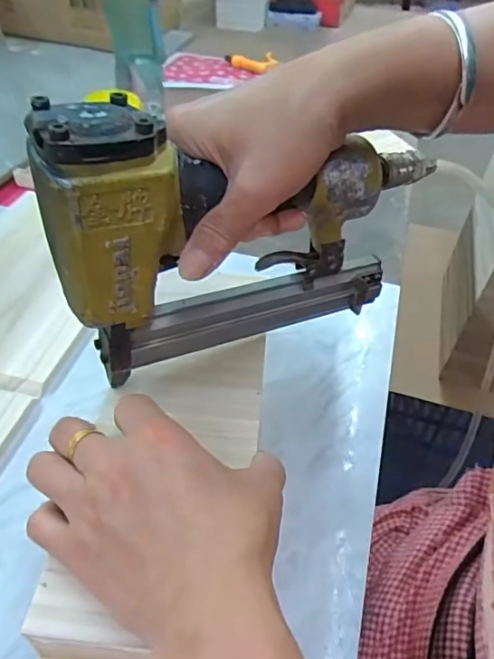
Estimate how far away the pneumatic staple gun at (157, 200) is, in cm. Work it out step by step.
Opposite edges: (30, 167), (435, 167)
Physical size ~ 24.0 cm
Size in the image = 435 - 30 = 405 px
Focal length ~ 520 px
Depth = focal length * physical size / size in the image = 520 * 24.0 / 405 = 30.8 cm
